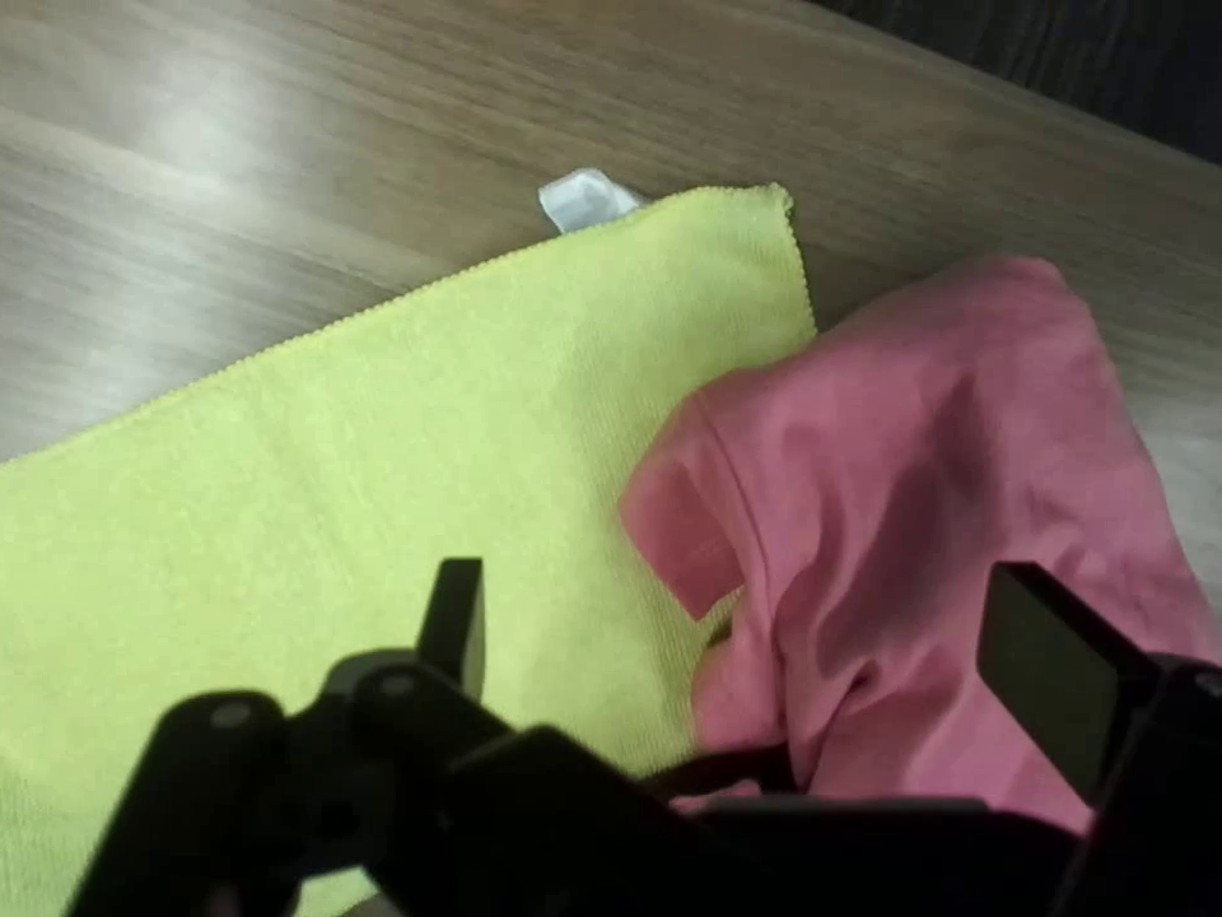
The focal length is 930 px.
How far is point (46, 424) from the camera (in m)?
0.266
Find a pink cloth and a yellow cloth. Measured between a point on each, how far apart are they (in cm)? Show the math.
Pink cloth: pixel (898, 460), depth ~ 23.9 cm
Yellow cloth: pixel (196, 552), depth ~ 26.7 cm
Offset across the image ~ 19.2 cm
Depth offset = 26.7 - 23.9 = 2.8 cm
Total distance = sqrt(offset across the image**2 + depth offset**2) = sqrt(19.2**2 + 2.8**2) = 19.4 cm
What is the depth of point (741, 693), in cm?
25.8
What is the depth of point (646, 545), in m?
0.268
